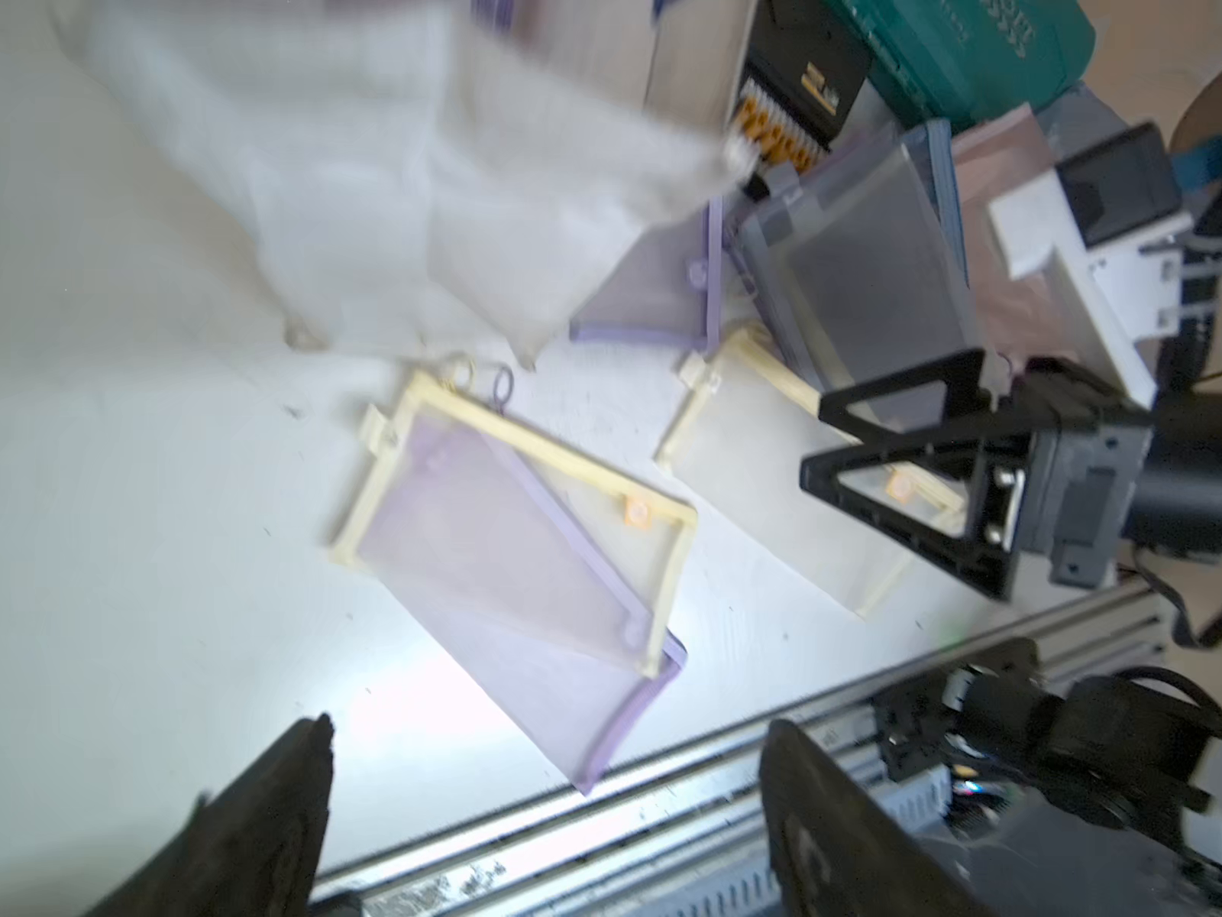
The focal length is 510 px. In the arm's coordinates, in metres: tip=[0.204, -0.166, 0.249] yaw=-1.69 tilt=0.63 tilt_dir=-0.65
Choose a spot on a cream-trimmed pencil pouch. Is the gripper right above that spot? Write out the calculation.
Cream-trimmed pencil pouch: at (512, 532)
Where the gripper would land: (411, 566)
Error right in the image ~ 0.066 m
Error up in the image ~ 0.020 m
Image right, in the arm's axes = (cos(yaw), sin(yaw)) = (cos(-1.69), sin(-1.69)) = (-0.119, -0.993)
Image up, in the arm's axes = (-sin(yaw), cos(yaw)) = (0.993, -0.119)
Move = error right * image right + error up * image up = 0.066 * (-0.119, -0.993) + 0.020 * (0.993, -0.119) = (0.012, -0.068) m
Goal = tip + move = (0.204, -0.166) + (0.012, -0.068) = (0.216, -0.234) m
Length of the move = sqrt(0.012**2 + (-0.068)**2) = 0.069 m
Lined up (within 0.02 m)? 0.069 >= 0.02, so no
